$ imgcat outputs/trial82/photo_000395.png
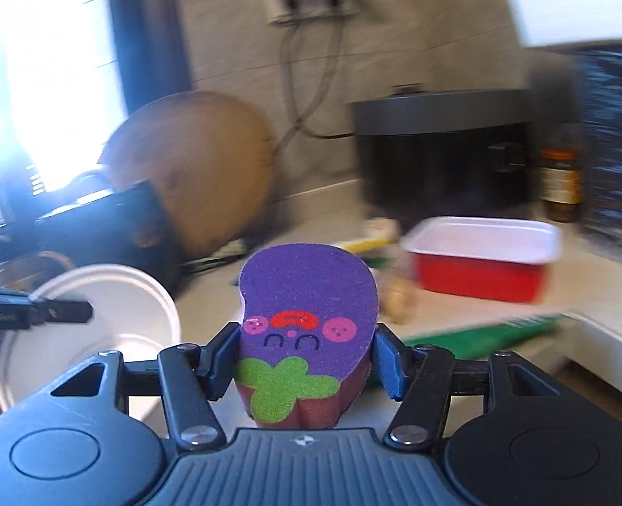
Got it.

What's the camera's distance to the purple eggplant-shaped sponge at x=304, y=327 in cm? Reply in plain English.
Estimated at 11.5 cm.
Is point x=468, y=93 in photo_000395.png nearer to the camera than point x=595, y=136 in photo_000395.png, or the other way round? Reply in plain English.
Point x=595, y=136 in photo_000395.png, it seems.
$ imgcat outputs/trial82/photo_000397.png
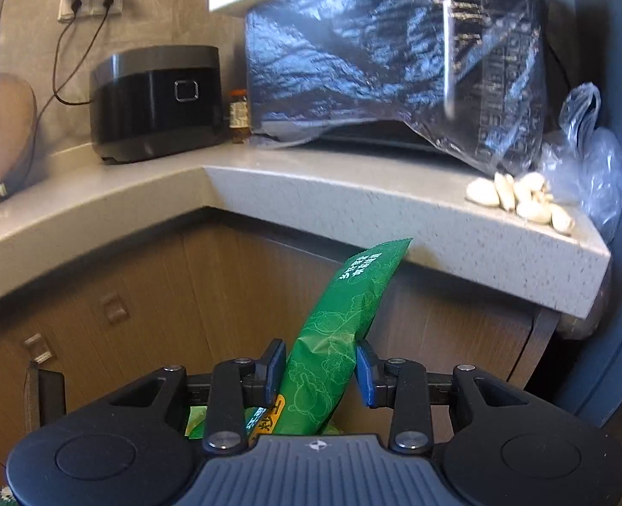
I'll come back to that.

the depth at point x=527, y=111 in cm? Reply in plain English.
Roughly 25.9 cm.
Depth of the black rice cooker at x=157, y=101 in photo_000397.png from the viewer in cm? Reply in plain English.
Looks like 47.9 cm.
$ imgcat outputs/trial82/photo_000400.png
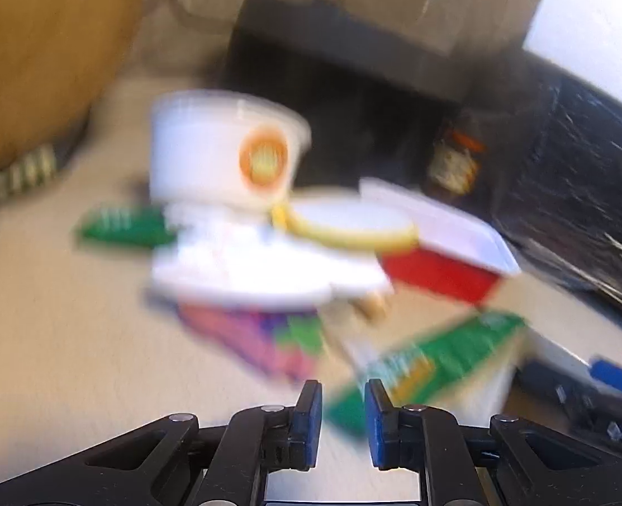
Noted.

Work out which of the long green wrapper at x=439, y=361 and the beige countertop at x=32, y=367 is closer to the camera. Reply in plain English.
It looks like the beige countertop is nearer.
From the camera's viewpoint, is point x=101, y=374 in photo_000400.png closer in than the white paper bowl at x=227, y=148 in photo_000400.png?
Yes.
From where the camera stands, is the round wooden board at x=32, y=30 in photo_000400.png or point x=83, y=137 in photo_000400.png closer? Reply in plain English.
It's the round wooden board at x=32, y=30 in photo_000400.png.
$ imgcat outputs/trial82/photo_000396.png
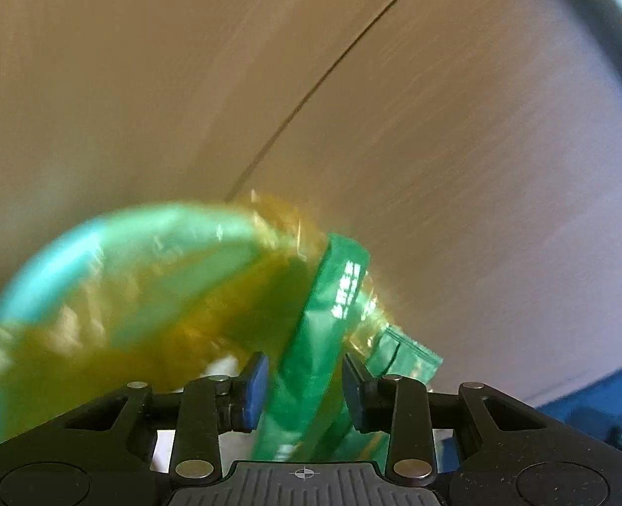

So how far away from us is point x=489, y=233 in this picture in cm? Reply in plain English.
It's about 23.8 cm away.
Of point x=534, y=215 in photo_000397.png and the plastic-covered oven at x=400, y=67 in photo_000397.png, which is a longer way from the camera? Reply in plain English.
The plastic-covered oven at x=400, y=67 in photo_000397.png is deeper.
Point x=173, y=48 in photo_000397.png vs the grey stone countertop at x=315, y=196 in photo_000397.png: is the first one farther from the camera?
Yes.
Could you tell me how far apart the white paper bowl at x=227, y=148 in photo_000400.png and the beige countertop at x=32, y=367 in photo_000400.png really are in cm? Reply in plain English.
~19.4 cm
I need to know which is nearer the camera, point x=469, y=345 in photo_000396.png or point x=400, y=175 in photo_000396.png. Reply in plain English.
Looks like point x=400, y=175 in photo_000396.png.
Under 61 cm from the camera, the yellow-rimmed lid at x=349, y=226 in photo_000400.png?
Yes.
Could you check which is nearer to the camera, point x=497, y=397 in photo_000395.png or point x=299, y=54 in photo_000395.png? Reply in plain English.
The nearer one is point x=497, y=397 in photo_000395.png.
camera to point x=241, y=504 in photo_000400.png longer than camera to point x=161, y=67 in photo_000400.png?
No.
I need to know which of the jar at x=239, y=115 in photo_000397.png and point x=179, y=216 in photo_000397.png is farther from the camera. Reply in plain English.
I think the jar at x=239, y=115 in photo_000397.png.
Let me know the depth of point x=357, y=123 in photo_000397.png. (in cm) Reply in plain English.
Close to 39.9 cm.
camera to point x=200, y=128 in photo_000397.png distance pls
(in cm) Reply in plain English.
Somewhere near 56.1 cm.
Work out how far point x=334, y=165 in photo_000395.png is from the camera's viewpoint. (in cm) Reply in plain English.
Close to 78.2 cm.
